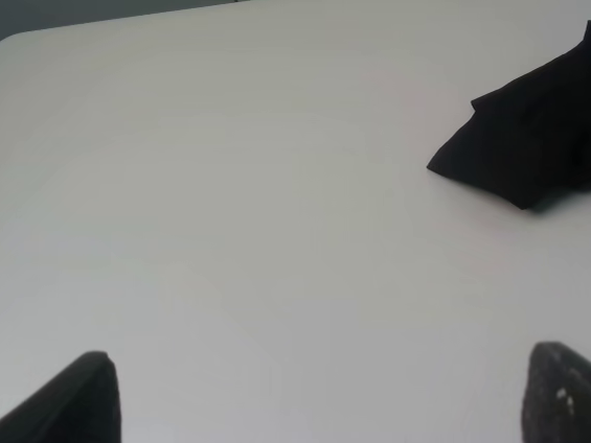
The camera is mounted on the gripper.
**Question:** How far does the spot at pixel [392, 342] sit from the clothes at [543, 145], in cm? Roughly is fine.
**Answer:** approximately 19 centimeters

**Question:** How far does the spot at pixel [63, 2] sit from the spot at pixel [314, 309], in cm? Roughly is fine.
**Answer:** approximately 51 centimeters

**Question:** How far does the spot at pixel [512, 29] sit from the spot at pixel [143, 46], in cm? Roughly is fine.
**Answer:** approximately 35 centimeters

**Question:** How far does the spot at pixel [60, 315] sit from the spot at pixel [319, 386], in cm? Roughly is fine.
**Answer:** approximately 19 centimeters

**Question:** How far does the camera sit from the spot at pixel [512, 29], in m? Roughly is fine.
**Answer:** approximately 0.59 meters

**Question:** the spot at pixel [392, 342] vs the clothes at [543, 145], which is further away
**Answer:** the clothes at [543, 145]

